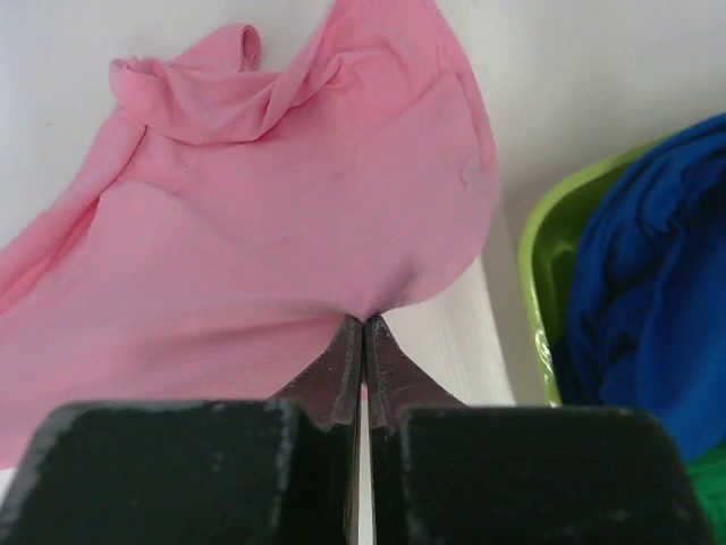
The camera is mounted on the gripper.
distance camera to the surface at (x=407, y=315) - 39 cm
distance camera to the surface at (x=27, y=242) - 41 cm
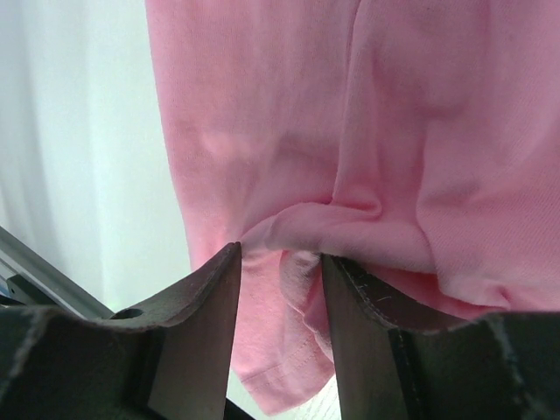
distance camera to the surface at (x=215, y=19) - 14 cm
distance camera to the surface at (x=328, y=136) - 13 cm
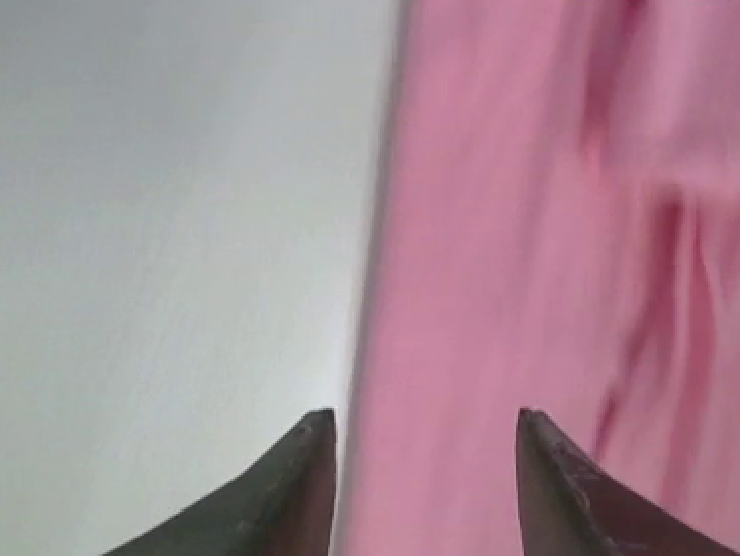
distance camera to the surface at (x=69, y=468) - 23 cm
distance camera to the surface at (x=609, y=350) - 26 cm
